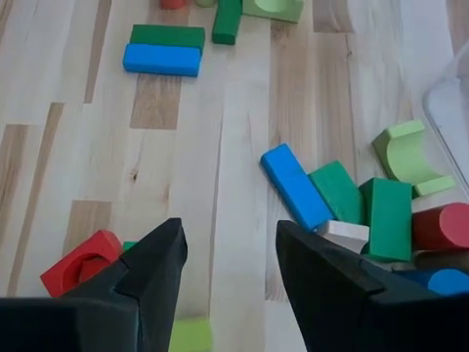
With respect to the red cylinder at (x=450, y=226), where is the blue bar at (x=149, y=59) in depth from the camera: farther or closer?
farther
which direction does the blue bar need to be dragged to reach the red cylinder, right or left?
right
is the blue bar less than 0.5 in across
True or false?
false
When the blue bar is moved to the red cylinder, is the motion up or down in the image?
down
